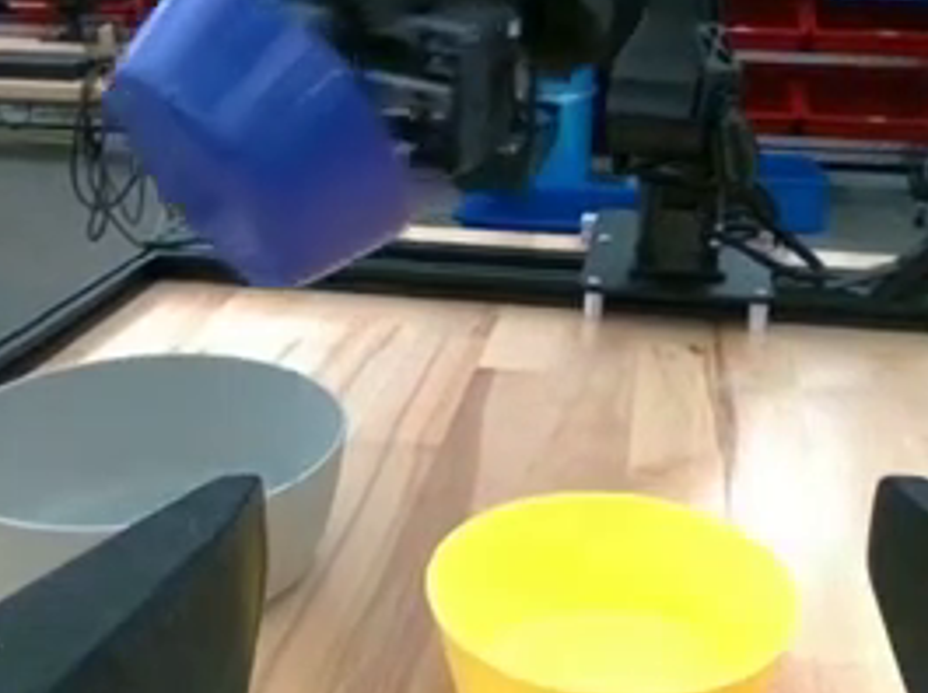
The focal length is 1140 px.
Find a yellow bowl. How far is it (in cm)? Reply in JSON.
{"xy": [618, 610], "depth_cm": 41.6}
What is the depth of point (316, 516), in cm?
43.2
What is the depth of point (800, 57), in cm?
384.3
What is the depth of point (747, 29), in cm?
390.7
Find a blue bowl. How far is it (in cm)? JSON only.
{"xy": [236, 99], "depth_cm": 34.7}
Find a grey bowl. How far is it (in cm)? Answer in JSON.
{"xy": [103, 435], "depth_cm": 48.9}
